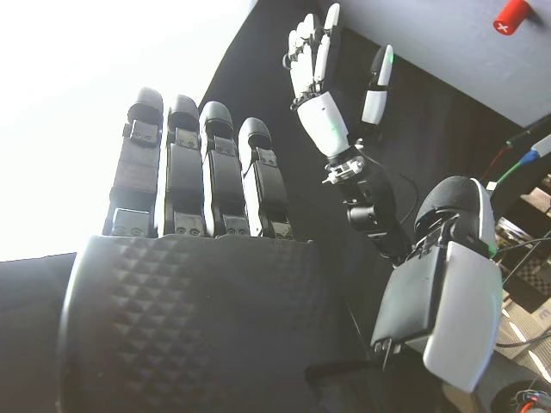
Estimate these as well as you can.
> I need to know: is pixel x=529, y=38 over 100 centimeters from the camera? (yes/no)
No
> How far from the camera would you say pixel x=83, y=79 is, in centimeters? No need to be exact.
53 centimeters
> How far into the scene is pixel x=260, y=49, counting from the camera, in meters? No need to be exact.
0.67 meters
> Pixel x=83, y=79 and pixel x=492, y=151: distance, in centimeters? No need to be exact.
91 centimeters
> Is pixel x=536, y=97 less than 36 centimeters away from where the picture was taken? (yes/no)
No
